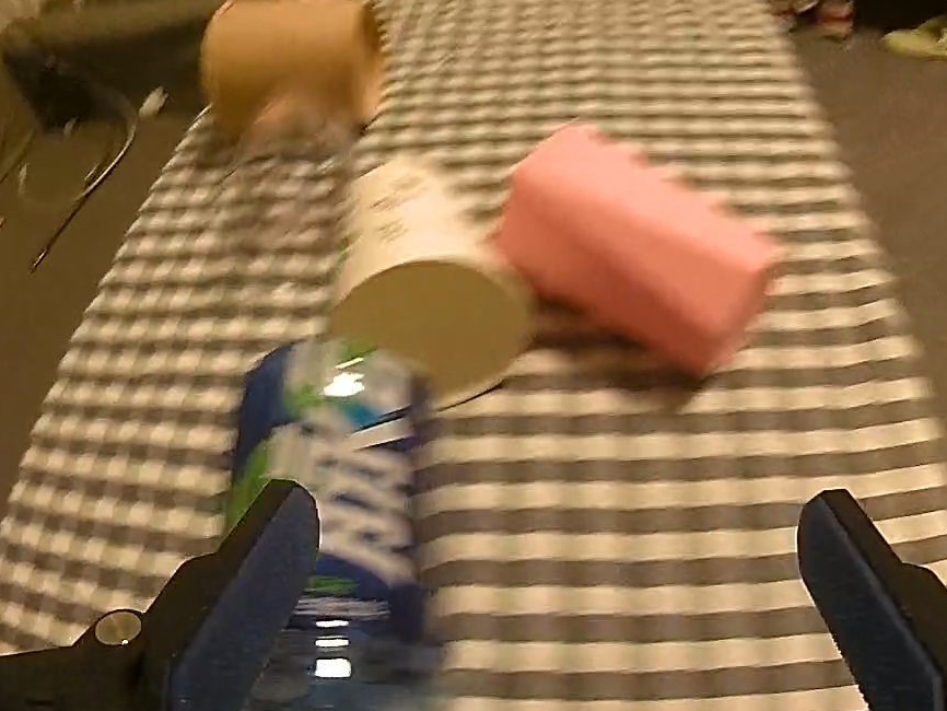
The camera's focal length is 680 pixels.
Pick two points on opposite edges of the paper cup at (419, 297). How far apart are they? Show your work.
Real size ≈ 8.9 cm
Endpoints: (349, 203), (488, 389)
Size in the image = √((488 - 349)² + (389 - 203)²) = 232 px
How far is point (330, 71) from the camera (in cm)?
32.5
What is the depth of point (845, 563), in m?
0.090
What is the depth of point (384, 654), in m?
0.151
